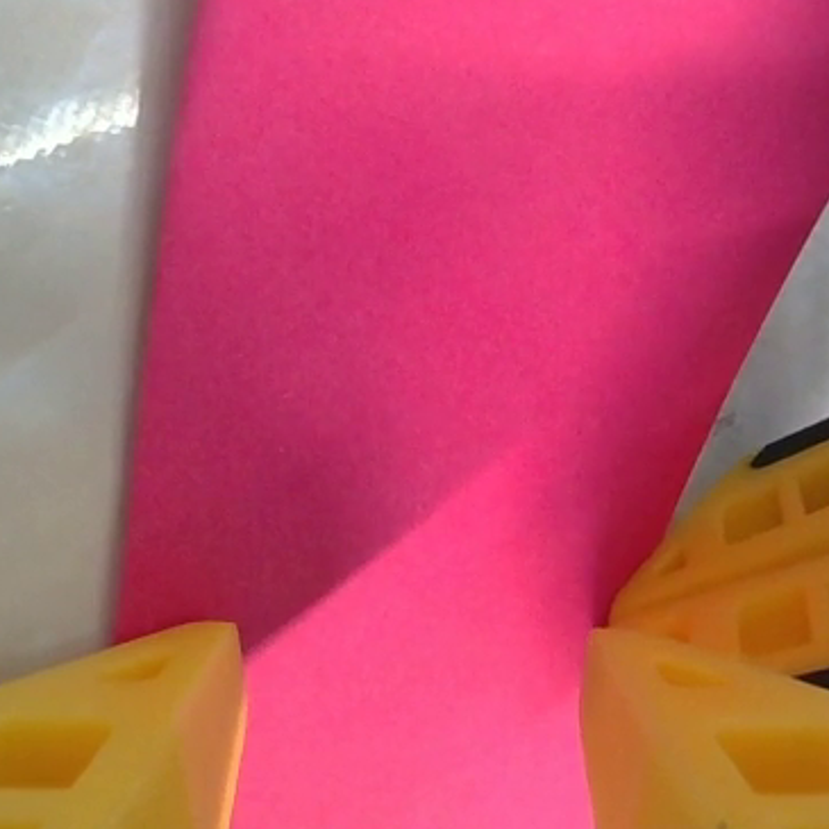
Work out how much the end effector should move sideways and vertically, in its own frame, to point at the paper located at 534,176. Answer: It's 1.5 cm right and 4.1 cm up in the gripper's frame.
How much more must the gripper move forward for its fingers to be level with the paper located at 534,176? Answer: Still 4.3 cm.
